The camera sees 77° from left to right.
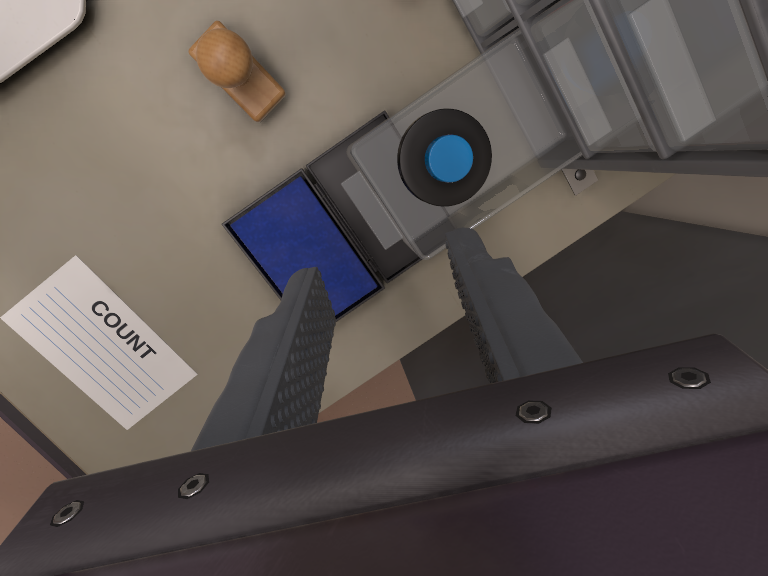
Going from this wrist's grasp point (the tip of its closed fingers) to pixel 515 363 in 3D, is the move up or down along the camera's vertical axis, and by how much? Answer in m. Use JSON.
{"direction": "down", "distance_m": 0.019}

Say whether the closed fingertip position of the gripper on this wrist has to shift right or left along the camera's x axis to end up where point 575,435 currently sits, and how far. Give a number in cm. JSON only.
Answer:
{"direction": "right", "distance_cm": 2.2}

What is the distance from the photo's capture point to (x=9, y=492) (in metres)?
1.19

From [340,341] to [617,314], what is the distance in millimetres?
333

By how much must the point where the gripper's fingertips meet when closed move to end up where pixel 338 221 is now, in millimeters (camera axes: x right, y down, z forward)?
(-36, -46, 176)

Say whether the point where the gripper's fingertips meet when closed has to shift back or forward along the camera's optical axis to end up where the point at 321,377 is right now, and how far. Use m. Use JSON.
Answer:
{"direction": "back", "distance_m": 0.036}

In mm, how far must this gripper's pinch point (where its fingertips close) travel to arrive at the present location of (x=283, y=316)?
53

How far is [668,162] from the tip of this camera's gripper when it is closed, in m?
0.16

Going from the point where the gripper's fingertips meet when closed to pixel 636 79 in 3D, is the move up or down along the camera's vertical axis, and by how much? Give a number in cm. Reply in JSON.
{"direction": "up", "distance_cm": 9.4}

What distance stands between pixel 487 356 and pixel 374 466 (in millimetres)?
50

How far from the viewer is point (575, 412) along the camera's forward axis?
0.06 m

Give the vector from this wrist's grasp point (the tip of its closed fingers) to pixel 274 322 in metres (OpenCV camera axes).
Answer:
(-0.034, 0.014, -0.042)

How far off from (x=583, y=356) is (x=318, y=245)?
324 mm

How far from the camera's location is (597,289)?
2.016ft

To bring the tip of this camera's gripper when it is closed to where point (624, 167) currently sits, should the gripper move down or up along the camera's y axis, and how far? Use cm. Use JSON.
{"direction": "up", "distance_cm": 6.5}

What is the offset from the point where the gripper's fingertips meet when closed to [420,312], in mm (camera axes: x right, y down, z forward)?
(29, 25, 222)

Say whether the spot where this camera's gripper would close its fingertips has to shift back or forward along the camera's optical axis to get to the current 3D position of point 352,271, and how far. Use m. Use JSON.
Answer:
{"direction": "forward", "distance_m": 0.189}

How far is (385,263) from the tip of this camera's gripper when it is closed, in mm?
204

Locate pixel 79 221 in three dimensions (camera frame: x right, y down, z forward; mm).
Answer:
(-223, -49, 355)

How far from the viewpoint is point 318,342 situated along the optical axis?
158mm
